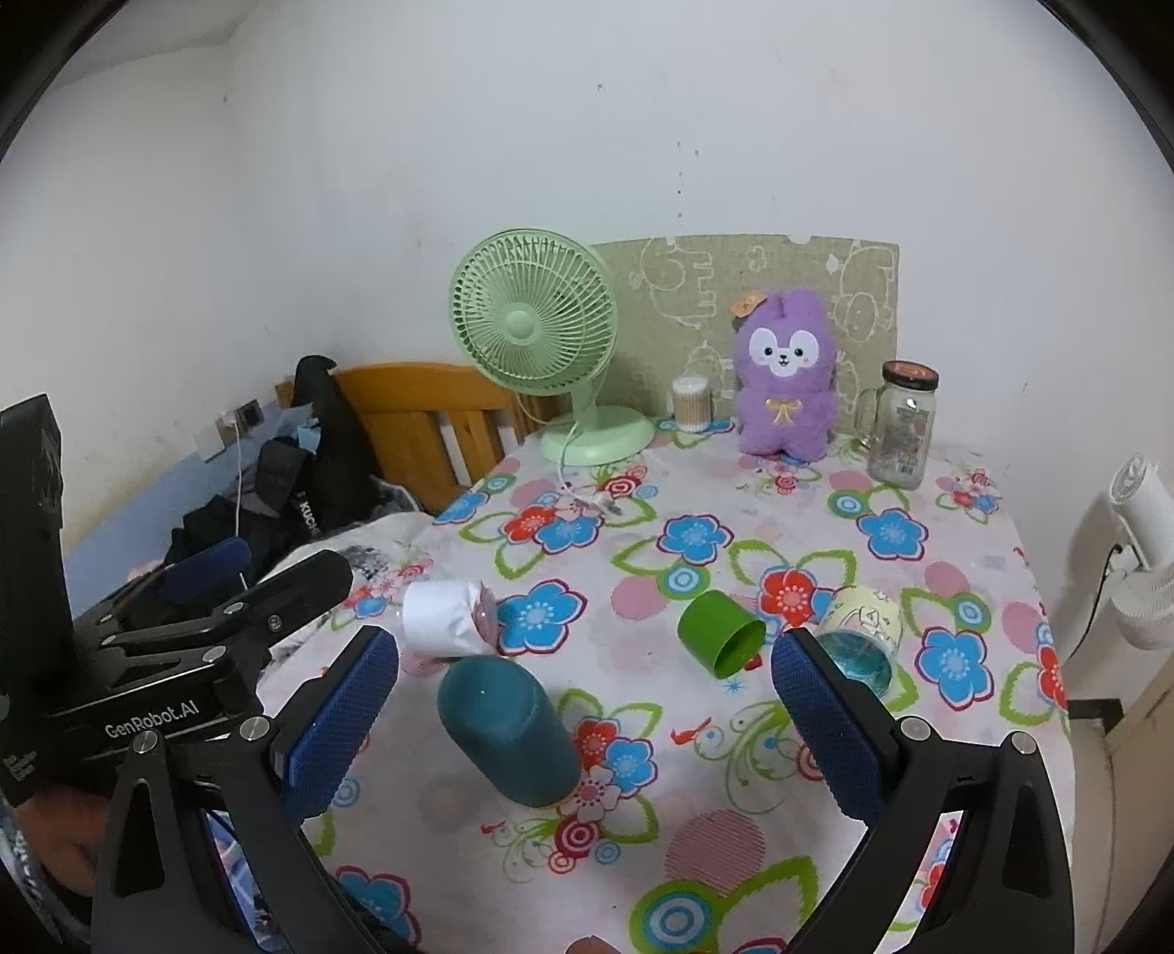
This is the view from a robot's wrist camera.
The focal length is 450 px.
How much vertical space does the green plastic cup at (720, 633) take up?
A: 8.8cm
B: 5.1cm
B
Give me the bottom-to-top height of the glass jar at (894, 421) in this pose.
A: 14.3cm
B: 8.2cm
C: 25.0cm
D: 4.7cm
A
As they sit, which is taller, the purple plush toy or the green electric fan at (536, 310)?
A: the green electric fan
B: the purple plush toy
A
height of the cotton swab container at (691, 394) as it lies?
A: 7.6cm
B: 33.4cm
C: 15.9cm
A
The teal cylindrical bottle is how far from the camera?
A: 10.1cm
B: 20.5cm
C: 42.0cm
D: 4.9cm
B
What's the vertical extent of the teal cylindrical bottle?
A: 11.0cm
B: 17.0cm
A
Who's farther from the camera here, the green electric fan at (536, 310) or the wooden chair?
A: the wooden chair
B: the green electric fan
A
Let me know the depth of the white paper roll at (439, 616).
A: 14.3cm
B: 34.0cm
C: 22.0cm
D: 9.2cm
B
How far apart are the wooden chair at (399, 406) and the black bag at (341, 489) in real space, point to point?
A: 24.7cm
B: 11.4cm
A
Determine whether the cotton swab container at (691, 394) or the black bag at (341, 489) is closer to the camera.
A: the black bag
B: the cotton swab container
B
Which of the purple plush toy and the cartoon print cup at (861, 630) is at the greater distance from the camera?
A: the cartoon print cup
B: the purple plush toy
B
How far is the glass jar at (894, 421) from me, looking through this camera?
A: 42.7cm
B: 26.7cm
A
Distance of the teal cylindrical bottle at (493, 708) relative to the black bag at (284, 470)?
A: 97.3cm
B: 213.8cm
A
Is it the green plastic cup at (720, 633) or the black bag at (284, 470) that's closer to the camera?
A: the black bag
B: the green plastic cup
B
